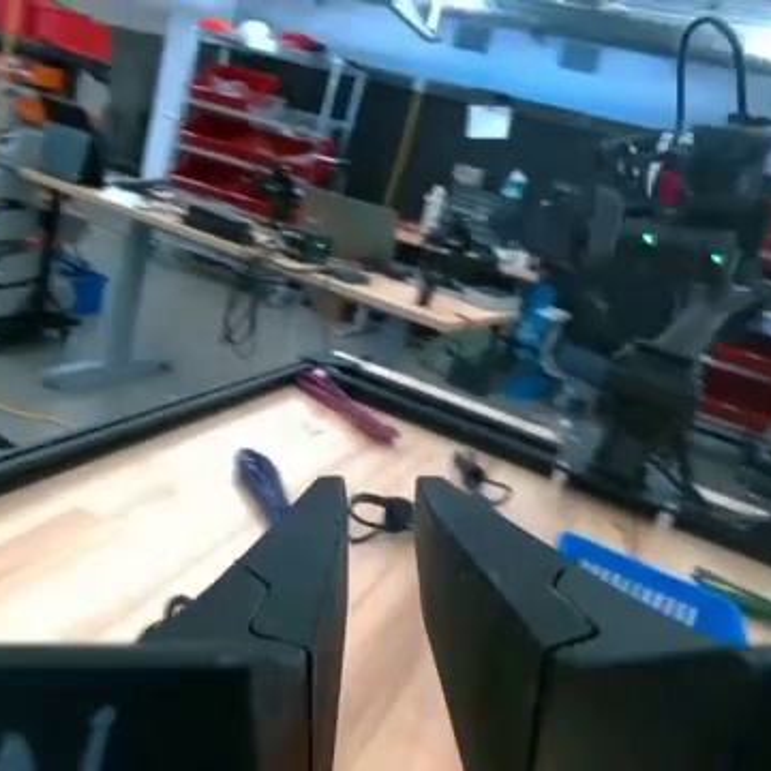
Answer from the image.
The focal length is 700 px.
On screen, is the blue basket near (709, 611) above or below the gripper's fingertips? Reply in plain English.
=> In the picture, the blue basket near (709, 611) is below the gripper's fingertips.
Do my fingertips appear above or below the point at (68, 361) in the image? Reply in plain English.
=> The fingertips appear below the point at (68, 361) in the image.
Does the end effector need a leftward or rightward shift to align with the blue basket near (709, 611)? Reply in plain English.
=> That's right.
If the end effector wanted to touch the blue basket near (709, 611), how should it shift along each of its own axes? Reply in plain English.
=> Go 0.239 m right, 0.229 m down and 0.274 m forward.
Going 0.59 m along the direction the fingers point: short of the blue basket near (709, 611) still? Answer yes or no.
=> no
